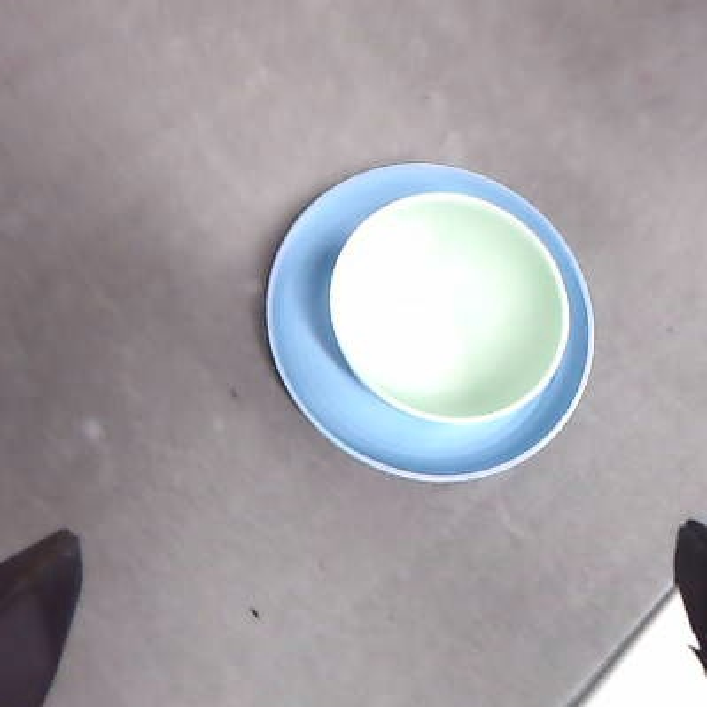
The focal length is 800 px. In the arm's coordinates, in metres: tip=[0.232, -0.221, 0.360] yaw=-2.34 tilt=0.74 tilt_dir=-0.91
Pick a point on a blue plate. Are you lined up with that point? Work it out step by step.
Blue plate: at (394, 442)
Where the gripper would land if lowered straight down: (308, 639)
Error right in the picture ≈ 0.046 m
Error up in the picture ≈ 0.109 m
Picture right, in the arm's axes = (cos(yaw), sin(yaw)) = (cos(-2.34), sin(-2.34)) = (-0.696, -0.718)
Picture up, in the arm's axes = (-sin(yaw), cos(yaw)) = (0.718, -0.696)
Move = error right × picture right + error up × picture up = 0.046 × (-0.696, -0.718) + 0.109 × (0.718, -0.696) = (0.046, -0.109) m
New position = tip + move = (0.232, -0.221) + (0.046, -0.109) = (0.278, -0.330) m
Length of the move = √(0.046² + (-0.109)²) = 0.118 m
Lined up (within 0.02 m)? 0.118 ≥ 0.02, so no
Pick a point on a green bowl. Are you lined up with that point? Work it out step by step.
Green bowl: at (449, 305)
Where the gripper would land if lowered straight down: (308, 639)
Error right in the picture ≈ 0.082 m
Error up in the picture ≈ 0.197 m
Picture right, in the arm's axes = (cos(yaw), sin(yaw)) = (cos(-2.34), sin(-2.34)) = (-0.696, -0.718)
Picture up, in the arm's axes = (-sin(yaw), cos(yaw)) = (0.718, -0.696)
Move = error right × picture right + error up × picture up = 0.082 × (-0.696, -0.718) + 0.197 × (0.718, -0.696) = (0.084, -0.196) m
New position = tip + move = (0.232, -0.221) + (0.084, -0.196) = (0.316, -0.417) m
Length of the move = √(0.084² + (-0.196)²) = 0.213 m
Lined up (within 0.02 m)? 0.213 ≥ 0.02, so no
